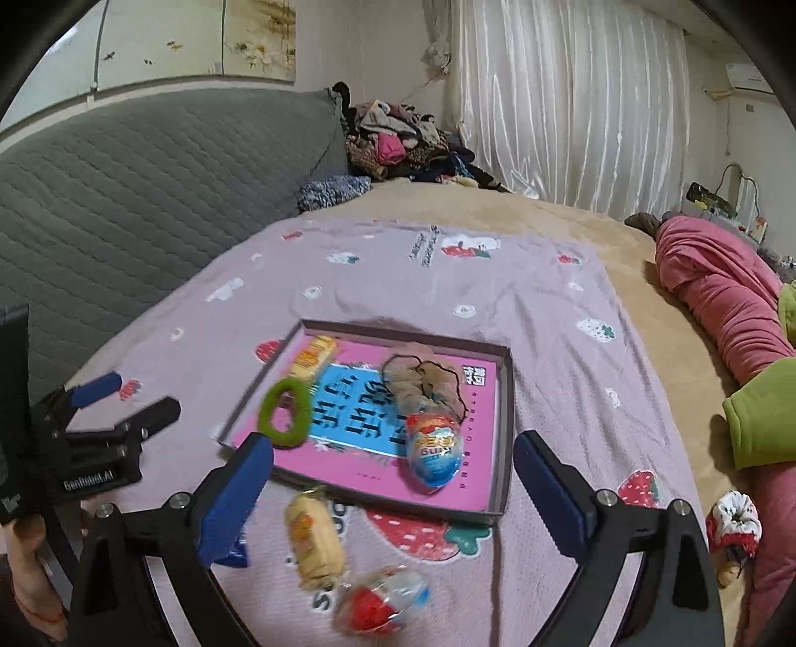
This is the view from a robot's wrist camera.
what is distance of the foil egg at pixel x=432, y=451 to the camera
Estimated at 10.2 in.
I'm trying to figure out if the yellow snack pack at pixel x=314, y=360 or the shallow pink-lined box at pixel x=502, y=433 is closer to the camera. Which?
Closer: the shallow pink-lined box
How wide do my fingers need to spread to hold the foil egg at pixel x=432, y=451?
Roughly 2.0 in.
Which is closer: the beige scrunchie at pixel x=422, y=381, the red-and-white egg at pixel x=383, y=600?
The red-and-white egg is nearer.
